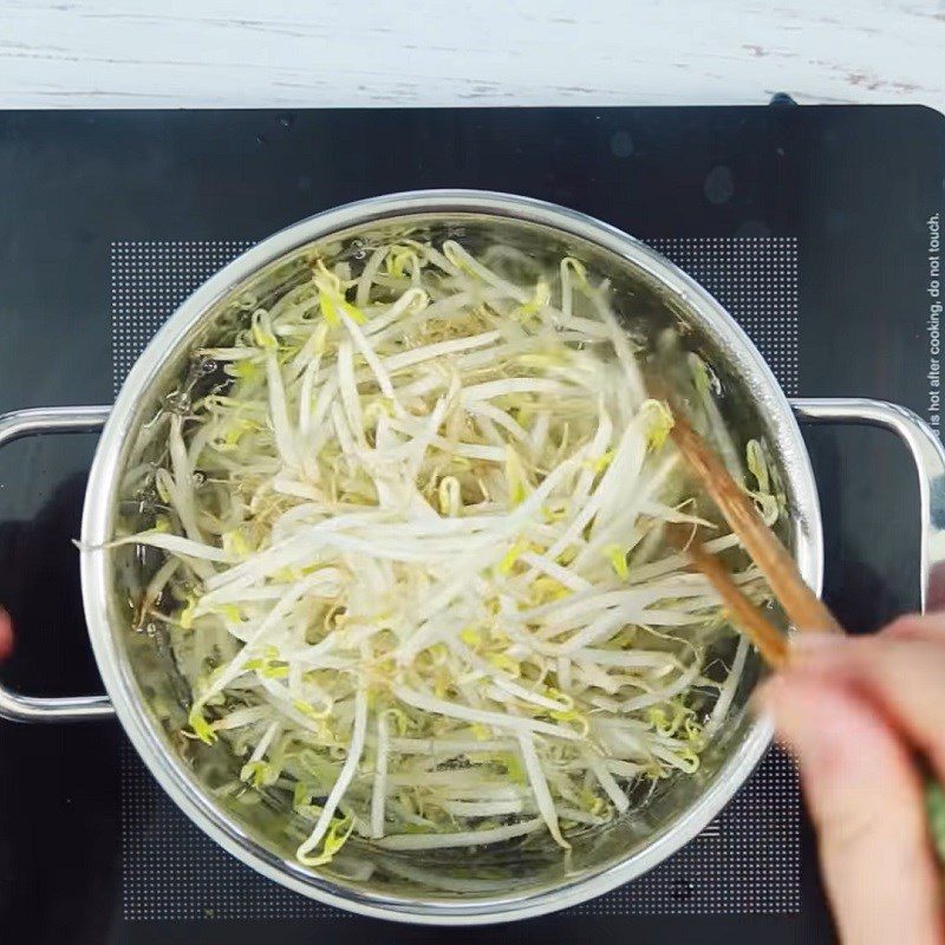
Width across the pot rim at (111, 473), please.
0.219 m
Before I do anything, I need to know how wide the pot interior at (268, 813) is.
0.218 m
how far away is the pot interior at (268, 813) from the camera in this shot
0.548 m
